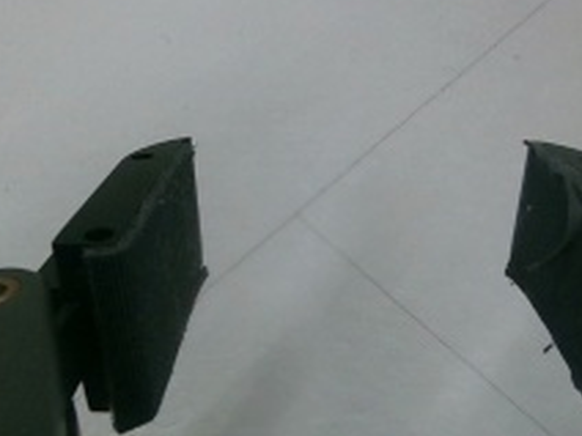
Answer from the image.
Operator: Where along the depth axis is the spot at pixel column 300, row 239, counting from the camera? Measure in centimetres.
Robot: 16.1 cm
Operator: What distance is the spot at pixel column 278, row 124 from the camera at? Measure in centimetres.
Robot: 18.2 cm
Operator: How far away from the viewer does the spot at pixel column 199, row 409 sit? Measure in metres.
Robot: 0.139 m
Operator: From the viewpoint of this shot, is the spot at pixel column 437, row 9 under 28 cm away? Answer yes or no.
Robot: Yes
